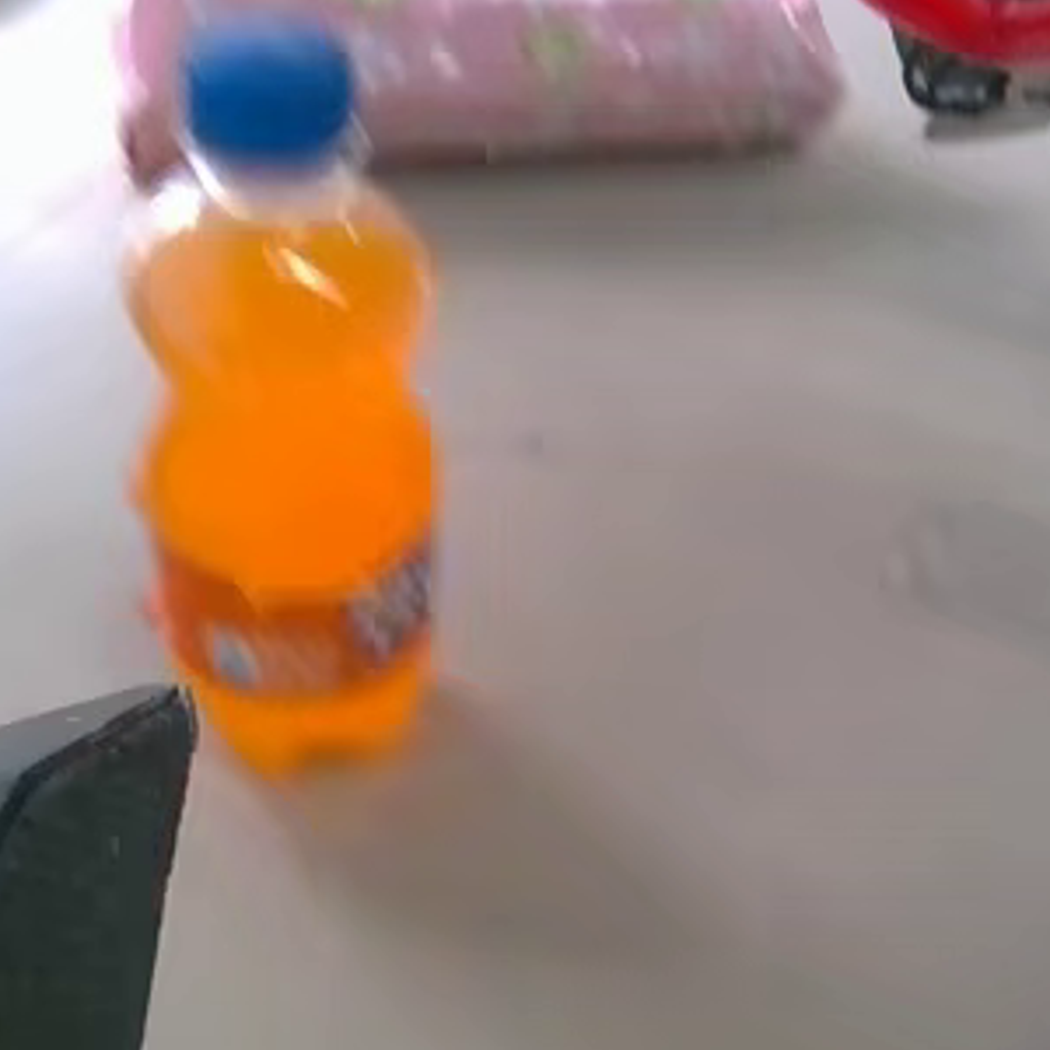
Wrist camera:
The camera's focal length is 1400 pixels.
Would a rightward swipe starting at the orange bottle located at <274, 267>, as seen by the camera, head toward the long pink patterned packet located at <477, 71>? yes
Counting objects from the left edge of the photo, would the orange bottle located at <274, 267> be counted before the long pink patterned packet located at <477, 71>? yes
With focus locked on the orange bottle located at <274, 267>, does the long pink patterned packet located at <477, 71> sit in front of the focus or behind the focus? behind the focus
